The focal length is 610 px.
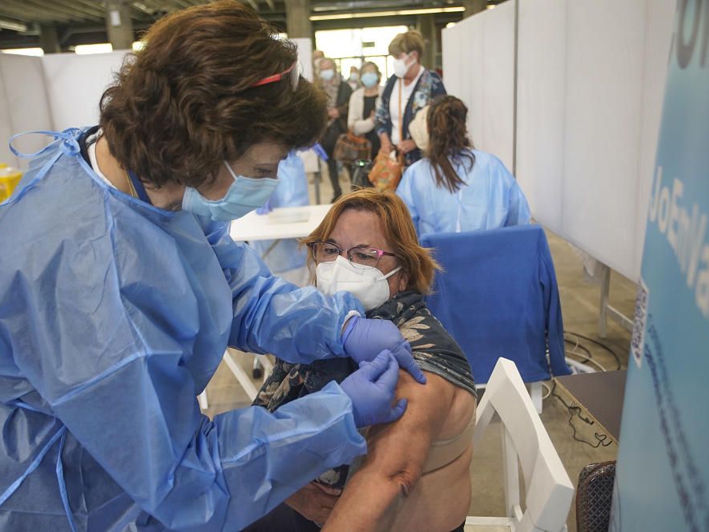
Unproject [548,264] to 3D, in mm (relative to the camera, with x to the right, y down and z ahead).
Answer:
(765, -6, 2423)

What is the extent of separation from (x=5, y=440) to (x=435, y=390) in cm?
73

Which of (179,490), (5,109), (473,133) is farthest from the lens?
(473,133)

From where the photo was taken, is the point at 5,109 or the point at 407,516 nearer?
the point at 407,516

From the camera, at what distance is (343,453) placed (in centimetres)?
99

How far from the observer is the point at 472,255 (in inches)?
93.3

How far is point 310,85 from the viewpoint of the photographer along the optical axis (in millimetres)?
1027

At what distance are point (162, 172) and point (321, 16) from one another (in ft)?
56.3

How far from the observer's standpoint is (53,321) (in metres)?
0.85

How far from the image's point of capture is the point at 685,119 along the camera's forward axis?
703 mm

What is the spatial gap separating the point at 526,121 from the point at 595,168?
1.16m

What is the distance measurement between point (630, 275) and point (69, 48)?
59.5 feet

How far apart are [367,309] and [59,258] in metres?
0.78

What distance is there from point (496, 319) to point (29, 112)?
14.4 feet

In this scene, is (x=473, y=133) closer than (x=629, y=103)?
No

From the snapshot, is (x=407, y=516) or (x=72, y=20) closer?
(x=407, y=516)

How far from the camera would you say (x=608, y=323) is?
3652 millimetres

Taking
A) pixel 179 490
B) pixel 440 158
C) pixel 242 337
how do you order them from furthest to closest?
pixel 440 158, pixel 242 337, pixel 179 490

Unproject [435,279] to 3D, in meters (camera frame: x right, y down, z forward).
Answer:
(0.32, 0.05, 2.40)

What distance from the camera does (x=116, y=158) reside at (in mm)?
922

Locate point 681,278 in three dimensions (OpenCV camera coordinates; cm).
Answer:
(39, 2, 72)

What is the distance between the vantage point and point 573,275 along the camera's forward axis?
4510 millimetres

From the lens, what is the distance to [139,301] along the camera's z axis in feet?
2.94
